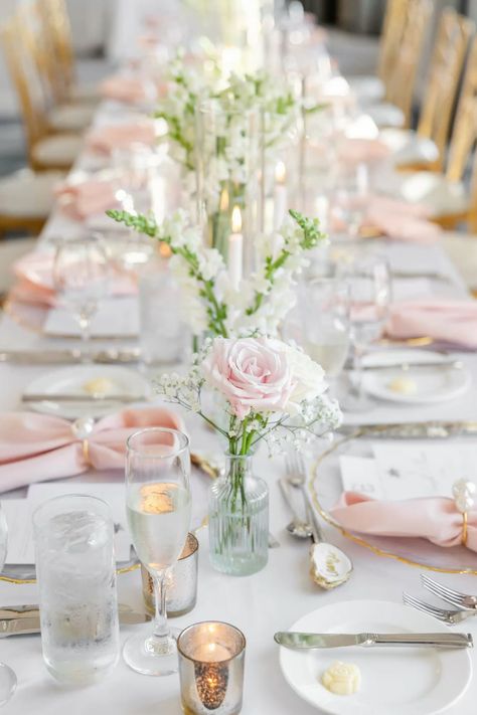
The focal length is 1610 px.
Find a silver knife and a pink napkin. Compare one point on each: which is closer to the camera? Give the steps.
Silver knife: at (372, 641), depth ≈ 151.7 cm
Pink napkin: at (43, 280), depth ≈ 234.4 cm
Comparison: 151.7 < 234.4
Closer to the camera: silver knife
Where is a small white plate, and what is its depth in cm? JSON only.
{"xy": [77, 387], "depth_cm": 202.4}
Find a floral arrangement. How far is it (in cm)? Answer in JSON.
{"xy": [214, 277], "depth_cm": 177.1}
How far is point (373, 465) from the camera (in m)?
1.821
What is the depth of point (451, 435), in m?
1.891
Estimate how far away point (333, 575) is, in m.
1.621
